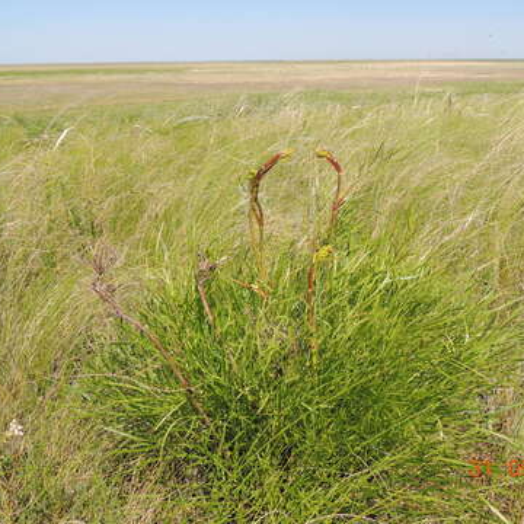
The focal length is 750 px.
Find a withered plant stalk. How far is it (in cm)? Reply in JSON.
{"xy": [322, 251], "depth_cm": 134.8}
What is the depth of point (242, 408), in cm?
160.1
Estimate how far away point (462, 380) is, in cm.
160.9
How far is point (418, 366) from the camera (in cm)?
159.6
